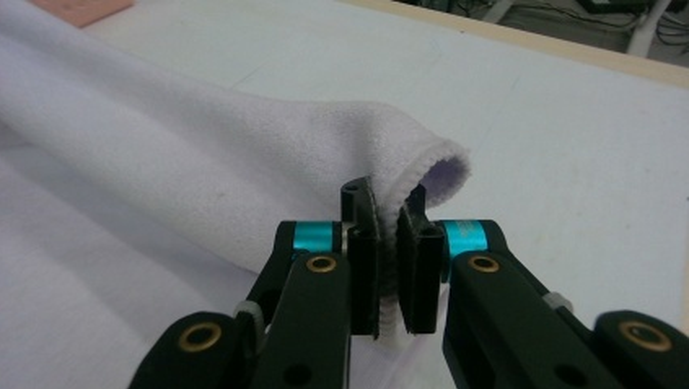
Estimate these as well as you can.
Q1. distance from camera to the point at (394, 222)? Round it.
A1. Estimated at 9 centimeters.

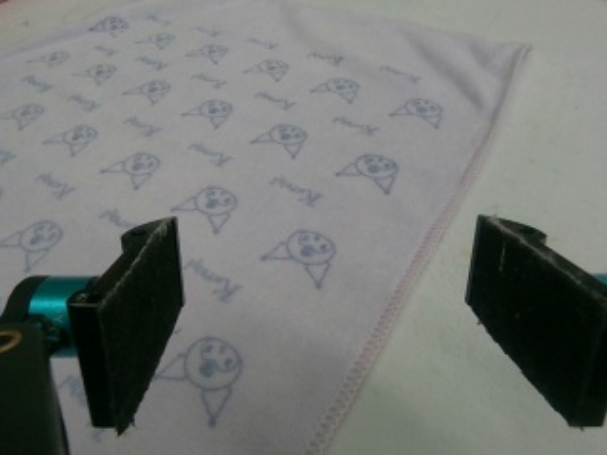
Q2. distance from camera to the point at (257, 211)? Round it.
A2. Estimated at 19 centimeters.

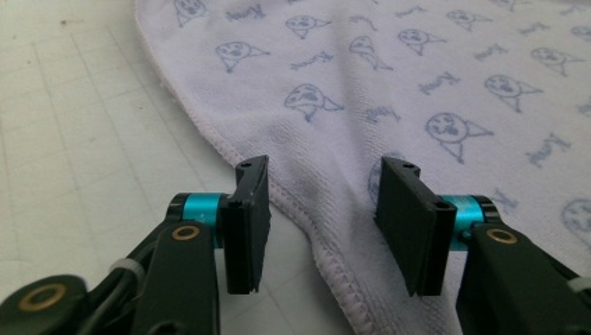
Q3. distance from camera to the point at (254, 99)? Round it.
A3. Estimated at 14 centimeters.

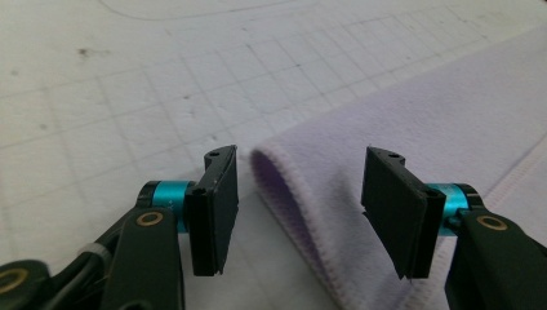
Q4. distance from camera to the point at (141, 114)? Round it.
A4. Estimated at 12 centimeters.

